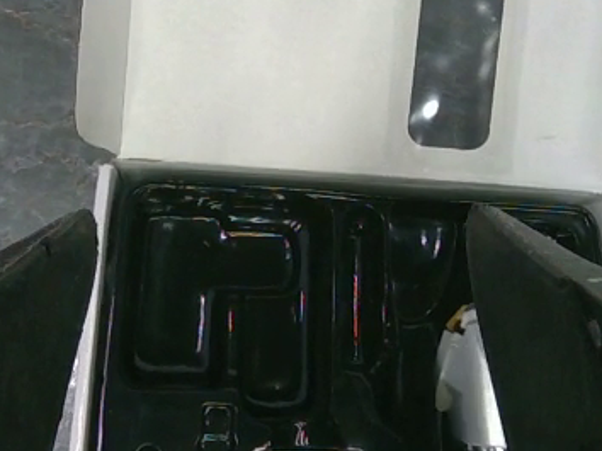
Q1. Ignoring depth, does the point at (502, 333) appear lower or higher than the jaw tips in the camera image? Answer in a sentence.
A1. The point at (502, 333) is lower in the camera image.

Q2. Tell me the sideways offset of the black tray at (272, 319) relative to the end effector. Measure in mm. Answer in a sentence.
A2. The left/right gap between the gripper fingers and the black tray at (272, 319) measures 6 millimetres to the left.

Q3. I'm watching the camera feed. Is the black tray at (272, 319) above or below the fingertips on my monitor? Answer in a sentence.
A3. The black tray at (272, 319) appears below the fingertips in the camera image.

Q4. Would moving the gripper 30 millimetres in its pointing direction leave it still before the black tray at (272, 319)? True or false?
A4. True

